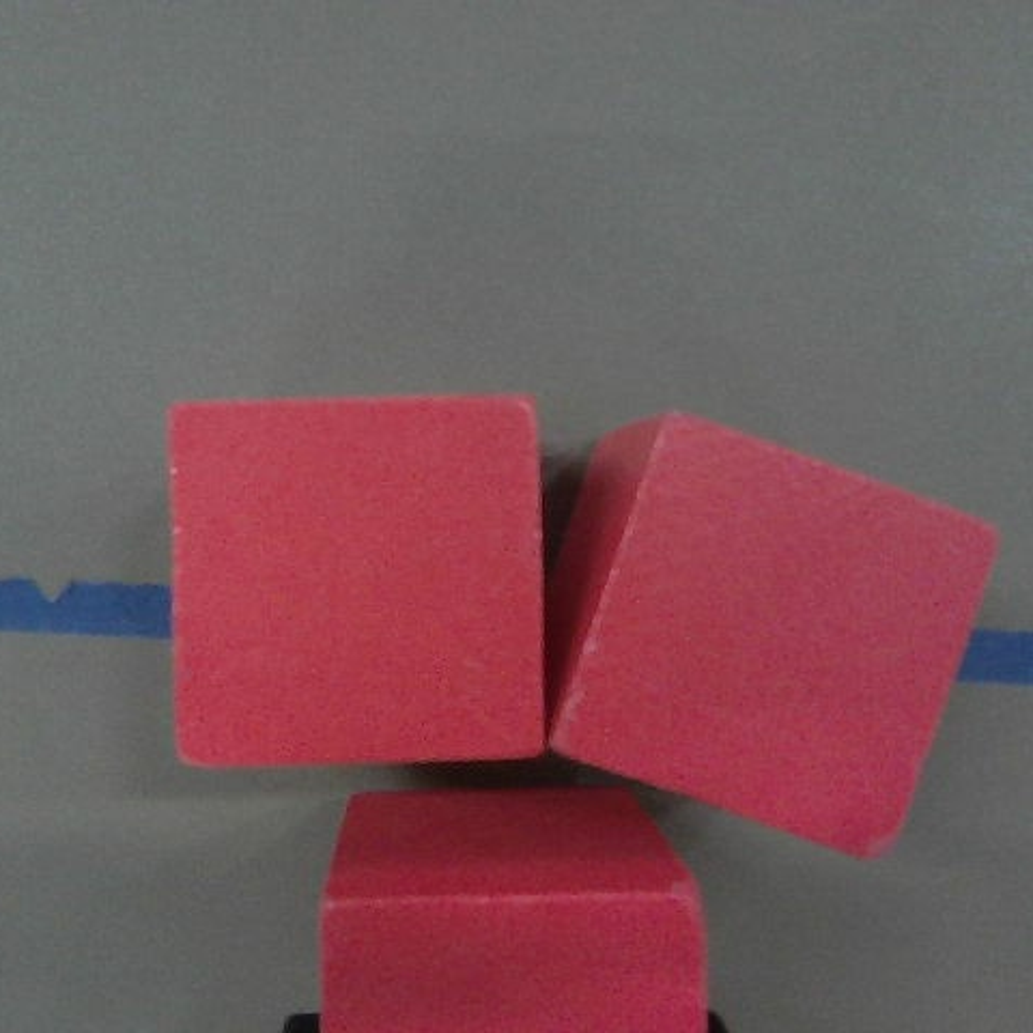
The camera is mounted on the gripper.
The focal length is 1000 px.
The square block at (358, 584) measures 0.05m across.
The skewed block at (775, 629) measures 0.06m across.
